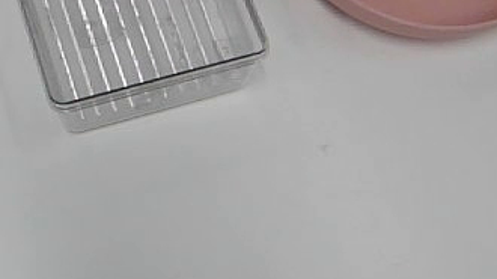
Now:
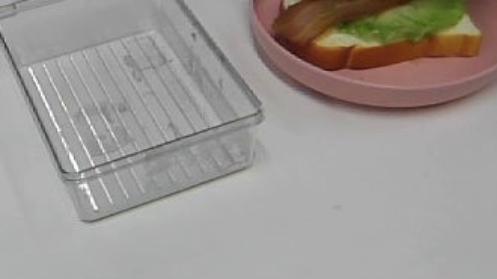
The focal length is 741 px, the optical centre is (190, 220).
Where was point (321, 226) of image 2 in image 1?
[306, 170]
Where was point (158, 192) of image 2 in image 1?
[148, 109]
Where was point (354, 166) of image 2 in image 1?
[351, 101]
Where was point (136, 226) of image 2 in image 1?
[122, 145]
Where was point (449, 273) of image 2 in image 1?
[417, 240]
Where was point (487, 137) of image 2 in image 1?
[491, 84]
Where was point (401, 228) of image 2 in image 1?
[383, 183]
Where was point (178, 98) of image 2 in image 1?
out of view
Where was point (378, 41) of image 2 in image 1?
out of view
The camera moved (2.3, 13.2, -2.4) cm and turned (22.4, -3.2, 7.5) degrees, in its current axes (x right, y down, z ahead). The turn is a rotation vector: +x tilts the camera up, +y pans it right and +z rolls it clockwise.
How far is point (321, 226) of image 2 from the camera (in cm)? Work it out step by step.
Match in image 1: (306, 170)
Lens distortion: small
With the camera's turn undone = (306, 170) rotated by (-22.4, 3.2, -7.5) degrees = (368, 450)
Shift in y = 450 - 226 = 224 px
Pixels from centre = 450 - 220 = 230 px
Depth = (focal length * move down - pixels from centre * move ahead) / shift = (741 * 13.2 - 230 * (-2.4)) / 224 = (9781.2 - (-552)) / 224 = 10333.2 / 224 = 46.1 cm
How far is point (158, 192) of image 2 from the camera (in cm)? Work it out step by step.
Match in image 1: (148, 109)
Lens distortion: small
With the camera's turn undone = (148, 109) rotated by (-22.4, 3.2, -7.5) degrees = (194, 406)
Shift in y = 406 - 192 = 214 px
Pixels from centre = 406 - 220 = 186 px
Depth = (focal length * move down - pixels from centre * move ahead) / shift = (741 * 13.2 - 186 * (-2.4)) / 214 = (9781.2 - (-446.4)) / 214 = 10227.6 / 214 = 47.8 cm
